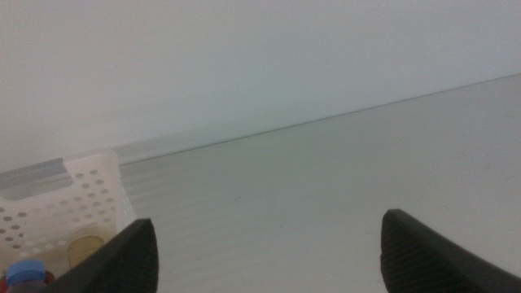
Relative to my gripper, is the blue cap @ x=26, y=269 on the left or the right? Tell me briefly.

Left!

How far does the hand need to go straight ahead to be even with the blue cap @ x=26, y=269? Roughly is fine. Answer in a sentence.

I'd say 23 centimeters.

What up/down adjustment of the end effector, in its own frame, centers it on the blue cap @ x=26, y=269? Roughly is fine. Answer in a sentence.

I'd say 20 centimeters down.

